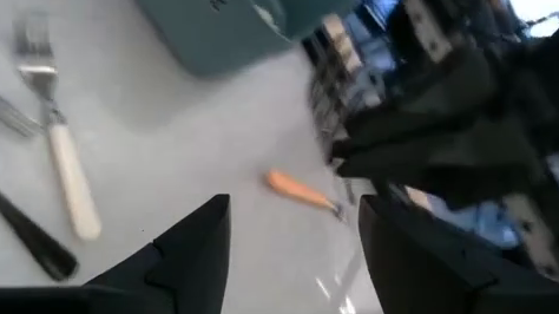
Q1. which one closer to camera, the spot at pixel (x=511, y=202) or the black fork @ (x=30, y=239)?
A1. The spot at pixel (x=511, y=202).

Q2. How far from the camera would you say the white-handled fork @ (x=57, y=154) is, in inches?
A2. 10.6 inches.

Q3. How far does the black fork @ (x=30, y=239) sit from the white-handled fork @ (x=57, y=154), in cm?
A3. 6.2 centimetres.

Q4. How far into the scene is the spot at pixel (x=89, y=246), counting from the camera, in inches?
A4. 10.9 inches.

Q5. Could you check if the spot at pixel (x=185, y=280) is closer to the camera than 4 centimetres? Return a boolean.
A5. False

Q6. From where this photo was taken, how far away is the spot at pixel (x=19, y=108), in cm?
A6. 26.3 centimetres.

